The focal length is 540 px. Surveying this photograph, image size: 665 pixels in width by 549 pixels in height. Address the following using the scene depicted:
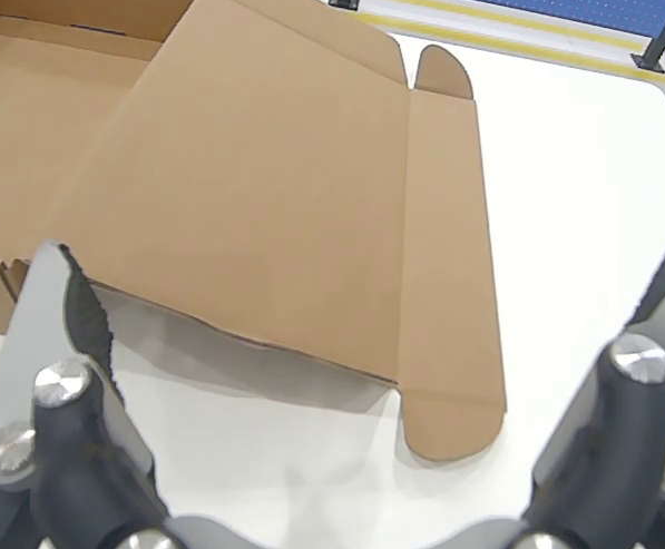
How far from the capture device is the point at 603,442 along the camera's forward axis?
73 millimetres

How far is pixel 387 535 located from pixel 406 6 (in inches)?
99.25

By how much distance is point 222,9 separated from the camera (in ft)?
1.398

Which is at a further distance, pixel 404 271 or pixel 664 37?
pixel 664 37

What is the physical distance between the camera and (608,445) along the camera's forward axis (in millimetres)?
72

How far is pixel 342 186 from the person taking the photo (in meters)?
0.359

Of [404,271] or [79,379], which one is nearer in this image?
[79,379]

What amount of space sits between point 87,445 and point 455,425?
0.242 m

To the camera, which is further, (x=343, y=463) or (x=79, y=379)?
(x=343, y=463)

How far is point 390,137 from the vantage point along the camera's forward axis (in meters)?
0.421

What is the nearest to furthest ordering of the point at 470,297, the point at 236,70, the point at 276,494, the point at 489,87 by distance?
the point at 276,494 → the point at 470,297 → the point at 236,70 → the point at 489,87

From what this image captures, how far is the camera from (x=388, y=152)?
0.406 m

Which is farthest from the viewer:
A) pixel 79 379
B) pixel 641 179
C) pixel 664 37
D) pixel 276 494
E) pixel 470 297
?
pixel 664 37

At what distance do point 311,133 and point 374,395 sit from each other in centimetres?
18.9

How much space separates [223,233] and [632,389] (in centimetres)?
25.0

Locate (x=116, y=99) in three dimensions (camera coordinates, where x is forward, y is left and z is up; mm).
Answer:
(429, 177, 143)

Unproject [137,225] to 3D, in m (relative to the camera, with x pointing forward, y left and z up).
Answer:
(0.284, 0.102, 0.026)

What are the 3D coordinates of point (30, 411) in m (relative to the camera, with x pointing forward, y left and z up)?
(0.086, 0.047, -0.021)

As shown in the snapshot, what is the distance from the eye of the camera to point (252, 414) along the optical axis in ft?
0.960

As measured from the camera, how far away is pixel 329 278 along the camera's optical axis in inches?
11.97

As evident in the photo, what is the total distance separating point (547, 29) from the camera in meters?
2.396

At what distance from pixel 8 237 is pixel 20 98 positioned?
0.148 m

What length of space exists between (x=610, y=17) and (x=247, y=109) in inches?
99.93
